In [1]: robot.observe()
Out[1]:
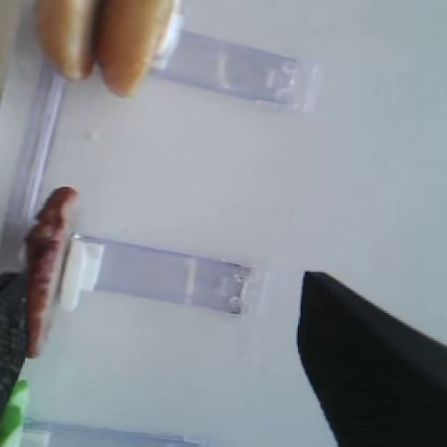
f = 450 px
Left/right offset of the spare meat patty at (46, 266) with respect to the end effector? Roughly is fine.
Left: 5 centimeters.

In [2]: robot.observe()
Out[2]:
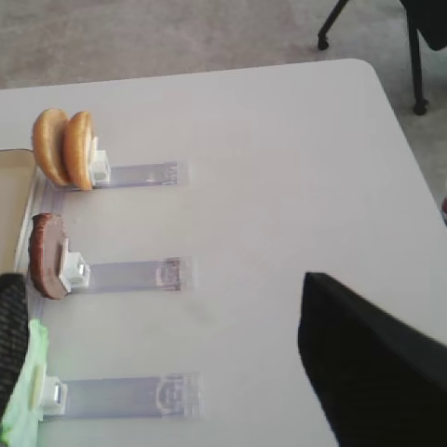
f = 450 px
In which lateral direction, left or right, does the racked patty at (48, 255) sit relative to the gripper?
Left.

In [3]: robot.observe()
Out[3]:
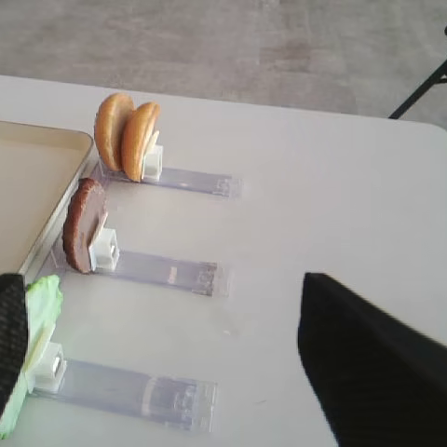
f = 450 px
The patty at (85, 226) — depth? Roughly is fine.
41 centimeters.

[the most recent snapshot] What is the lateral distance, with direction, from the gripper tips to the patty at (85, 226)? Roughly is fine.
Left: 7 centimeters.

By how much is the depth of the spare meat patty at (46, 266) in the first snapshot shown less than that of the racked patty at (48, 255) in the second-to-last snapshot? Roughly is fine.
23 centimeters.

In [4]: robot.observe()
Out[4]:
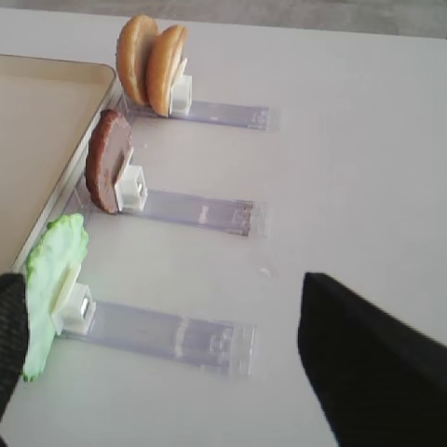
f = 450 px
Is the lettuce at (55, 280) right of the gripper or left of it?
Left.

